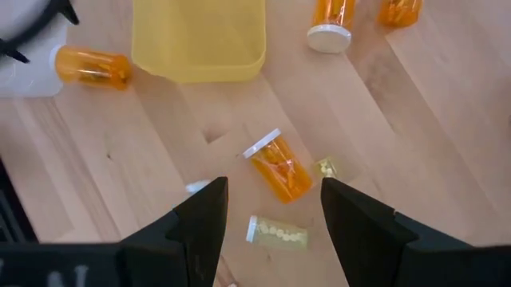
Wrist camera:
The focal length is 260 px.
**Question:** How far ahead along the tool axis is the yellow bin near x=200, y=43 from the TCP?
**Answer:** roughly 0.231 metres

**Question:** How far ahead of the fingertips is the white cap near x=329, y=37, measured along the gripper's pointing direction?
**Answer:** roughly 0.192 metres

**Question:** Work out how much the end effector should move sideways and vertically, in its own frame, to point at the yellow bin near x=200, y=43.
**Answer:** left: 0.076 metres and up: 0.060 metres

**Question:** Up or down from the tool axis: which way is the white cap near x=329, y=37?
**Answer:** up

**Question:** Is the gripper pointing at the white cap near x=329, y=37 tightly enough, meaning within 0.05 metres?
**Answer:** no

